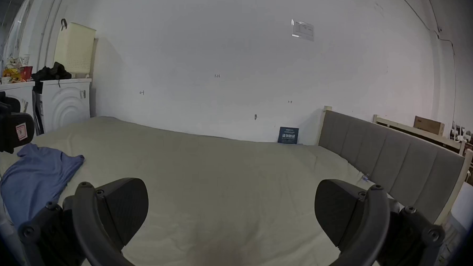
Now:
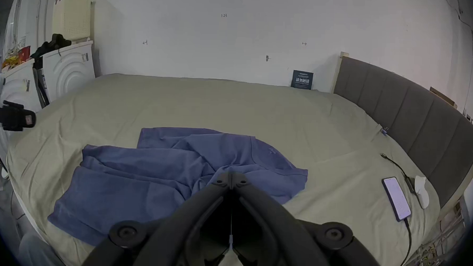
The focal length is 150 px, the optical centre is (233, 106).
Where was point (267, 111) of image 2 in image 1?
[255, 171]
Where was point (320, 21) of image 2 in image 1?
[304, 79]
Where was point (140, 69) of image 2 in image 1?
[135, 117]
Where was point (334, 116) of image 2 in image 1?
[317, 171]
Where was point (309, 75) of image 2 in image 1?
[295, 131]
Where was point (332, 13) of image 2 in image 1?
[316, 70]
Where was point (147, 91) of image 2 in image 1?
[142, 143]
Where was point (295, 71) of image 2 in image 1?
[281, 128]
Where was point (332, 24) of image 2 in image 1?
[316, 80]
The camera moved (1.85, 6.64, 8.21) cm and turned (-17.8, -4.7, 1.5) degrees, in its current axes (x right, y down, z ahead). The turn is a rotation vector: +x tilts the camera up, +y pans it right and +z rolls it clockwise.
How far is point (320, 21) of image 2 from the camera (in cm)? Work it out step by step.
Same point in image 1: (304, 79)
Lens distortion: too large to triangulate
Depth ≈ 88.8 cm
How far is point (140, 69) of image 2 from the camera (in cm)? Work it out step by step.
Same point in image 1: (135, 117)
Lens distortion: too large to triangulate
Depth ≈ 111.1 cm
